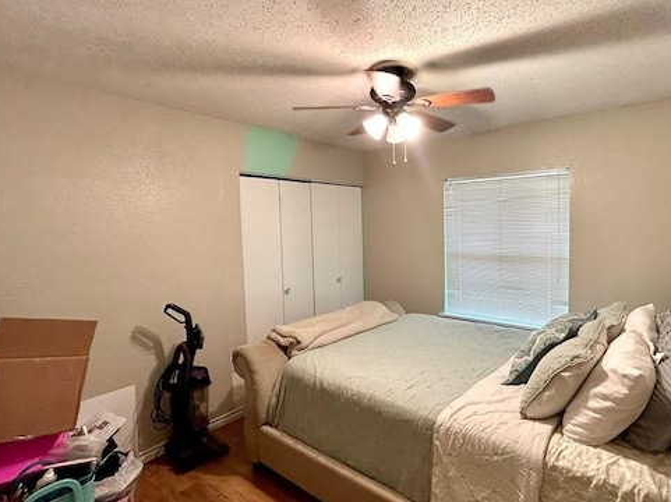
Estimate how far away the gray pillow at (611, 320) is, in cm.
197.2
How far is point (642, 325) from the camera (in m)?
1.87
